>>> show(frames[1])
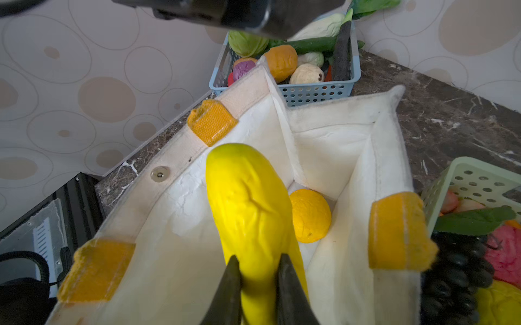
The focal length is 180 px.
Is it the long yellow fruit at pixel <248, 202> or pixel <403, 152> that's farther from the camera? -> It would be pixel <403, 152>.
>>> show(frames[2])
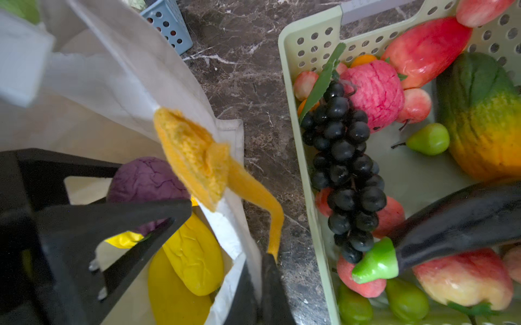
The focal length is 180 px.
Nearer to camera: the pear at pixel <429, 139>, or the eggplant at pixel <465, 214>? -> The eggplant sits closer.
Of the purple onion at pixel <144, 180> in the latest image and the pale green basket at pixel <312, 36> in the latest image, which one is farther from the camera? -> The more distant is the pale green basket.
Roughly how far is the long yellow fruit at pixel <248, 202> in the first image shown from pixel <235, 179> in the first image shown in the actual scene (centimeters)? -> roughly 1.2 centimetres
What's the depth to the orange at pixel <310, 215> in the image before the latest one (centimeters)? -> About 24.8 centimetres.
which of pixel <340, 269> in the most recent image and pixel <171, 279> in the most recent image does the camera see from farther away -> I think pixel <171, 279> in the most recent image.
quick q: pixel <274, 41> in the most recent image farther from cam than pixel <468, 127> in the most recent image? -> yes
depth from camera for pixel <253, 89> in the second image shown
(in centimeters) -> The camera is 28.1 centimetres from pixel <253, 89> in the second image shown.
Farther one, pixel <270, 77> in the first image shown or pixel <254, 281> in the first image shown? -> Pixel <270, 77> in the first image shown is the farther one.
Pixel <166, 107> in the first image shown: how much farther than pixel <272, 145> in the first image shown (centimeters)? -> Around 27.8 centimetres, I think.
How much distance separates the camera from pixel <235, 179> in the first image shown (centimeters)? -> I'd say 8.5 centimetres.
